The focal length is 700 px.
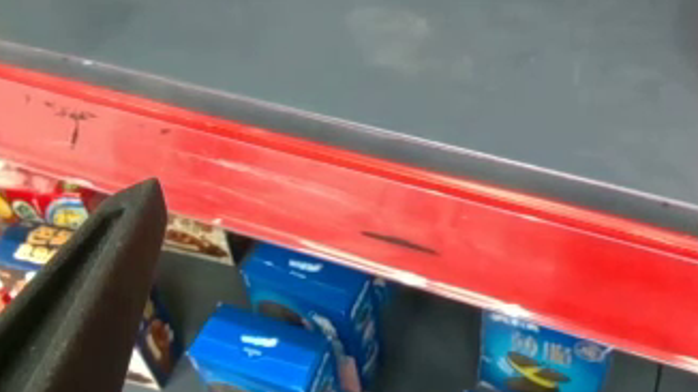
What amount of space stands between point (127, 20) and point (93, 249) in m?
0.21

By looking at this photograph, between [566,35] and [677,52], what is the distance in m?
0.04

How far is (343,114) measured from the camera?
0.24 metres

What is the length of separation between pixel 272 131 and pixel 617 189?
117 mm

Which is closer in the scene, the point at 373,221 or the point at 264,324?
the point at 373,221

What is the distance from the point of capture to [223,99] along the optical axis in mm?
251

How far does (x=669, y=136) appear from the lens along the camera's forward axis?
21.4 centimetres

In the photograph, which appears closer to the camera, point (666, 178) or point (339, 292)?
point (666, 178)

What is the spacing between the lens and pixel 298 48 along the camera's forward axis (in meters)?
0.27

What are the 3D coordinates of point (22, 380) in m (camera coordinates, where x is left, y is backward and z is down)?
(0.038, -0.082, 0.021)

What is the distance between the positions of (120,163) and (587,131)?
0.568 ft

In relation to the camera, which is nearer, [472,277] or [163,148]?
[472,277]

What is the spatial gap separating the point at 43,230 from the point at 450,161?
1.510 ft

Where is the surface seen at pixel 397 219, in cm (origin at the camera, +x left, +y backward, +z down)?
(-1.6, -23.0, 0.8)

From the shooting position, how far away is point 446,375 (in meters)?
0.60

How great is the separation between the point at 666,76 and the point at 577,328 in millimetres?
92

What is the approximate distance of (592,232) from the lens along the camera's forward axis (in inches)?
7.90

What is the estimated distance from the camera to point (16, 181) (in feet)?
2.24

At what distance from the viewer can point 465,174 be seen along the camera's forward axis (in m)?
0.22

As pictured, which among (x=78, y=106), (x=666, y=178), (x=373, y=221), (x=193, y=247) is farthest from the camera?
(x=193, y=247)

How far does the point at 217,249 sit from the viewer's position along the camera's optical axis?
2.292 feet

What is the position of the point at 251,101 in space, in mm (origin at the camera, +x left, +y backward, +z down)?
(33, -247, -32)

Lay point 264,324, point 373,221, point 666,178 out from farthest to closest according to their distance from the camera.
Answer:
1. point 264,324
2. point 373,221
3. point 666,178
